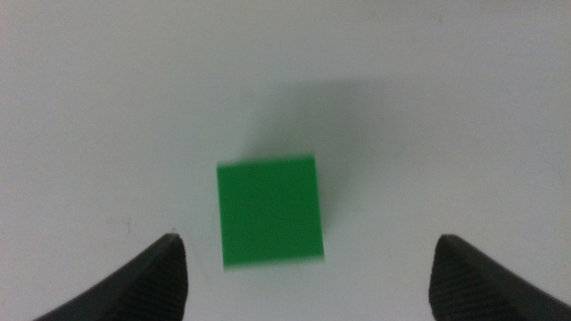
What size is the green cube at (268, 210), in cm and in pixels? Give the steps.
Real size: about 4.9 cm
Opposite edges: (264, 158), (274, 263)
Size in the image = sqrt((274 - 264)^2 + (263 - 158)^2) = 105 px
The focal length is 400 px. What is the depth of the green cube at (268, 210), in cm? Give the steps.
Depth = focal length * real size / size in the image = 400 * 4.9 / 105 = 18.7 cm
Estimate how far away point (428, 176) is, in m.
0.24
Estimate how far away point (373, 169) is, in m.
0.24
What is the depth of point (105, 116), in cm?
24.0
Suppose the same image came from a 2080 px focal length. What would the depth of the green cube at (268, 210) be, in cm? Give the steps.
Depth = focal length * real size / size in the image = 2080 * 4.9 / 105 = 97.1 cm
